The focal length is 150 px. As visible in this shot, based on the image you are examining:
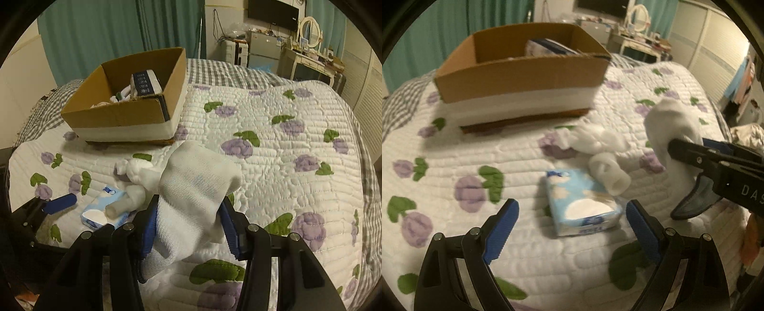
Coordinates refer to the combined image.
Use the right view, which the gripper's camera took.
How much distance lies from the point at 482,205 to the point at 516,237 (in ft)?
0.177

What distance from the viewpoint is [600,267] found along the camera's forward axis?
0.095 metres

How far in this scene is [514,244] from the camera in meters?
0.105

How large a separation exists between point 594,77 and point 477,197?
19.7 cm

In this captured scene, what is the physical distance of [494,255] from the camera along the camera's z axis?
0.207ft

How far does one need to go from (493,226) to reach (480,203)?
80 millimetres

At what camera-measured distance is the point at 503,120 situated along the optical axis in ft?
0.606

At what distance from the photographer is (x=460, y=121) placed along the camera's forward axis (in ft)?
0.513

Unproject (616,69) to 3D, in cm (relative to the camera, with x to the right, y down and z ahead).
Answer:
(12.5, -25.6, 34.2)

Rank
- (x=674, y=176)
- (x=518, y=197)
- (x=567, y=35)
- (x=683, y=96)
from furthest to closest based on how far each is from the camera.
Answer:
1. (x=683, y=96)
2. (x=567, y=35)
3. (x=518, y=197)
4. (x=674, y=176)

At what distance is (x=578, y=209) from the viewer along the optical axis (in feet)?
0.351

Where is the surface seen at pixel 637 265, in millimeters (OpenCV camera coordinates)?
(60, 93, 98)

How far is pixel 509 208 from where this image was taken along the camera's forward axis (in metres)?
0.095

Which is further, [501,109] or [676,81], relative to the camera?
[676,81]

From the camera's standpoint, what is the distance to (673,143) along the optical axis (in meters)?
0.109

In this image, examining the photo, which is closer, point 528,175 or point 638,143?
point 528,175

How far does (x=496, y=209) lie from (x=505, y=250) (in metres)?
0.049
